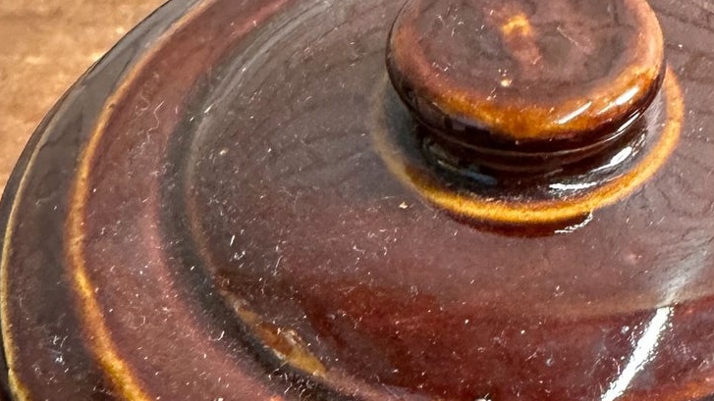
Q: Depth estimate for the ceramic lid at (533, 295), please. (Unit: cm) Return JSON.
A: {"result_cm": 28.3}
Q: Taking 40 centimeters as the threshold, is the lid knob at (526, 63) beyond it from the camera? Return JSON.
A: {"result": false}
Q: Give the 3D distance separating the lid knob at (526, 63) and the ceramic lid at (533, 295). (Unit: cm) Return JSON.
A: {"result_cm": 3.2}
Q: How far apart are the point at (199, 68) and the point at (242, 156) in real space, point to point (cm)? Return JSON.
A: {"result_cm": 2.6}
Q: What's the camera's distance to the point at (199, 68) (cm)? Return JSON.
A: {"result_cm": 32.0}
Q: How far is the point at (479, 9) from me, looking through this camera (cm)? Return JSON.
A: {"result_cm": 29.6}
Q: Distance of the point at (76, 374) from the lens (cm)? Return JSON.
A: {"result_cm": 28.7}
